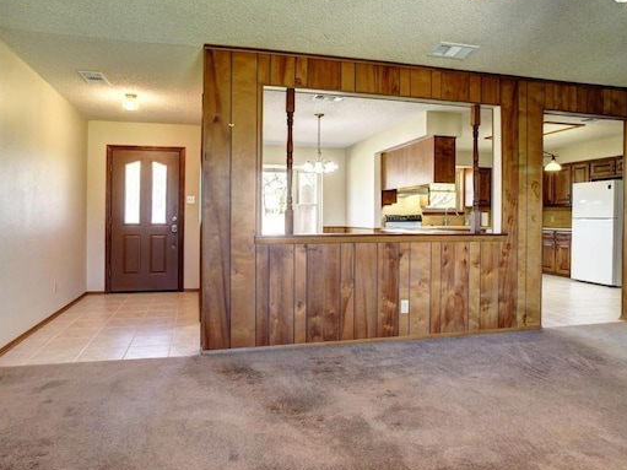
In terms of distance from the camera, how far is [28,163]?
3758mm

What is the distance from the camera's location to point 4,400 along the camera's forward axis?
2.40 meters

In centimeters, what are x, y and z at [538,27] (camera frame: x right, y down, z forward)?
(159, -147, 312)

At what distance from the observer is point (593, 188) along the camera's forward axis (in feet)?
23.8

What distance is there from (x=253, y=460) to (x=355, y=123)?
4962mm

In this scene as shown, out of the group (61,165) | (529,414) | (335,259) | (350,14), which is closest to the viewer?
(529,414)

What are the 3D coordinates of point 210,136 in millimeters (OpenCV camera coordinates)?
(-803, -760, 3346)

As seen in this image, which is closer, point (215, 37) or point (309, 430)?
point (309, 430)

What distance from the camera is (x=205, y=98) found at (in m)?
3.35

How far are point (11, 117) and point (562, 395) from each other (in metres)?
4.43

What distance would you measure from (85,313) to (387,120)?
14.6 feet

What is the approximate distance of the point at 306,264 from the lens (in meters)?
3.59

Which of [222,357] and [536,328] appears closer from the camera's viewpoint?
[222,357]

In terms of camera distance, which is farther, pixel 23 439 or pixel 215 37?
pixel 215 37

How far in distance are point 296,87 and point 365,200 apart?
3.96m

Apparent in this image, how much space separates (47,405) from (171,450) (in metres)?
0.96

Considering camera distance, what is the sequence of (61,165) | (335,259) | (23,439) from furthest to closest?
(61,165), (335,259), (23,439)

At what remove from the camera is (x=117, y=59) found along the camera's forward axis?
3592mm

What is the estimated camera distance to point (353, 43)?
133 inches

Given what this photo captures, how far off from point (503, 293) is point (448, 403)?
2.01 meters

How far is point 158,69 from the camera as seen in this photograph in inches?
150

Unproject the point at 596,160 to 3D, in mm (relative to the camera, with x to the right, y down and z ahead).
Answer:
(4892, -1286, 7580)

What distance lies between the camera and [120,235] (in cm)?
601
